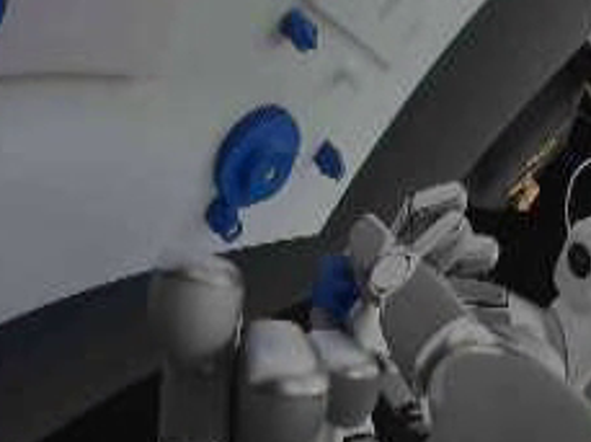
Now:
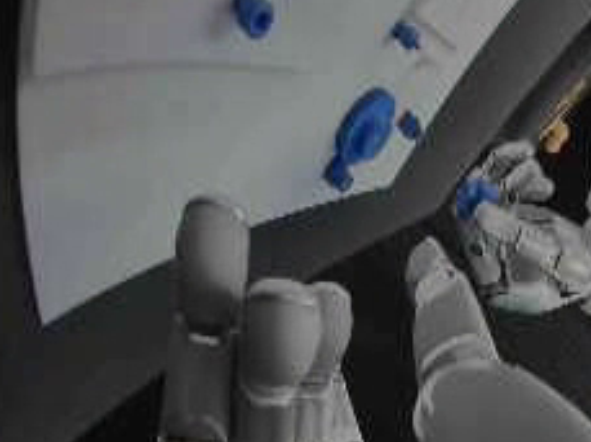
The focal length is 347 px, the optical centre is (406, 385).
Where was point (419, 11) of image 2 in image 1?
[320, 1]
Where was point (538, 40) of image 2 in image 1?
[502, 76]
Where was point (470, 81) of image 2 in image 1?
[417, 114]
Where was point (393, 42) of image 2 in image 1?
[283, 42]
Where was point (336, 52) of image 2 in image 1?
[186, 51]
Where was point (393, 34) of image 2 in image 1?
[281, 31]
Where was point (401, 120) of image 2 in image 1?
[317, 151]
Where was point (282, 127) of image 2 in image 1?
[119, 158]
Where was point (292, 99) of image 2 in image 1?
[126, 119]
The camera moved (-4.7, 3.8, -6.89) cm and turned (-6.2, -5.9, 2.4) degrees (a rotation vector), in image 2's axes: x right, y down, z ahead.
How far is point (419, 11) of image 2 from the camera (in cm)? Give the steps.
Match in image 1: (320, 1)
Lens distortion: too large to triangulate
Depth ≈ 18.3 cm
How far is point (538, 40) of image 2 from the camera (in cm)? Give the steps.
Match in image 1: (502, 76)
Lens distortion: too large to triangulate
Depth ≈ 41.2 cm
